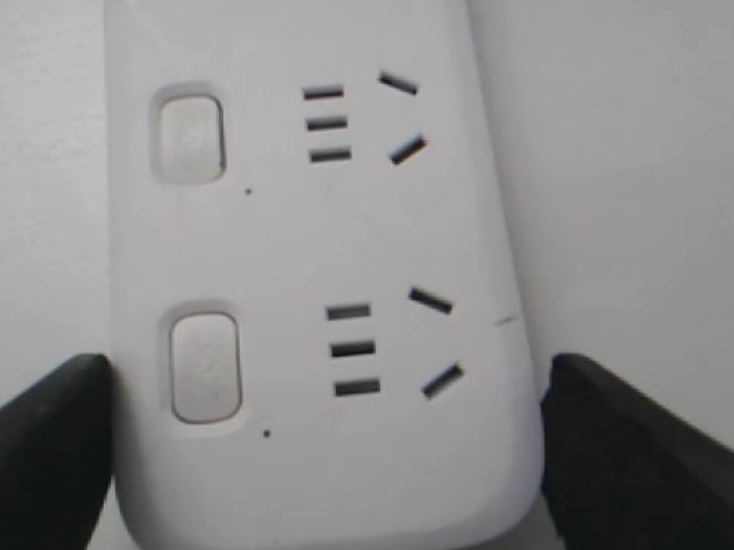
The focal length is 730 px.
<question>For the log: distance between the power strip seen at (329, 482) and the end switch seen at (206, 362)?
(1) 4.4 centimeters
(2) 2.6 centimeters
(3) 1.6 centimeters</question>
<answer>(2)</answer>
<question>In the real world, how long is the end switch seen at (206, 362) in cm?</question>
<answer>1.7 centimeters.</answer>
<question>How much is the width of the end switch seen at (206, 362) in cm?</question>
<answer>1.1 centimeters.</answer>
